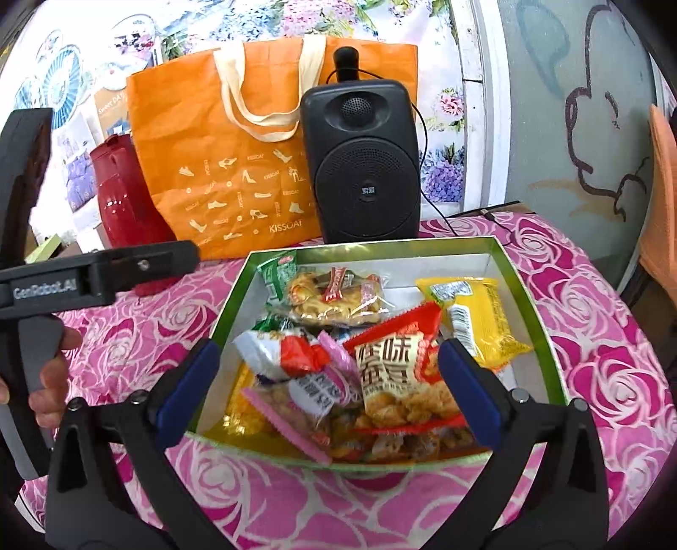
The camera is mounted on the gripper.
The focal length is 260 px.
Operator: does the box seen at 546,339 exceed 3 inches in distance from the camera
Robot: Yep.
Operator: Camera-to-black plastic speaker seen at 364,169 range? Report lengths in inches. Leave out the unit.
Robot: 9.9
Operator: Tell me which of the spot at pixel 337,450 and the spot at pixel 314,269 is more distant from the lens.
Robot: spot at pixel 314,269
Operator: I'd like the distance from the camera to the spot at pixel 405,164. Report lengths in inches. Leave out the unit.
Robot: 9.7
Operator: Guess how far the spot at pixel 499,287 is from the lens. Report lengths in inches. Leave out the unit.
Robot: 8.9
